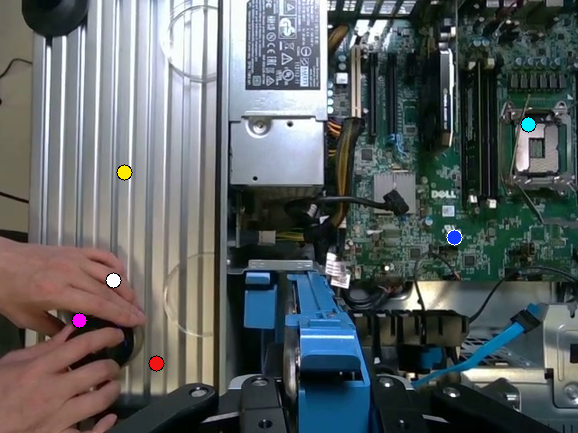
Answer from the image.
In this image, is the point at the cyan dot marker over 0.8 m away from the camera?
No.
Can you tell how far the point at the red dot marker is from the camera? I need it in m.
Around 0.41 m.
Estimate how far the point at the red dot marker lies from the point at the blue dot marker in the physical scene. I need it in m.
Around 0.36 m.
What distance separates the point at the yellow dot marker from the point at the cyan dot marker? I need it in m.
Around 0.46 m.
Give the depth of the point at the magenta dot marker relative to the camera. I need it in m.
Around 0.37 m.
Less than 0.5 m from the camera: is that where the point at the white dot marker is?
Yes.
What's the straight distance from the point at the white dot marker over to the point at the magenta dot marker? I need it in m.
Around 0.05 m.
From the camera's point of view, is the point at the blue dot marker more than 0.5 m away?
No.
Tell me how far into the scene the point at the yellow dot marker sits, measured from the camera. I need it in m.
Around 0.41 m.
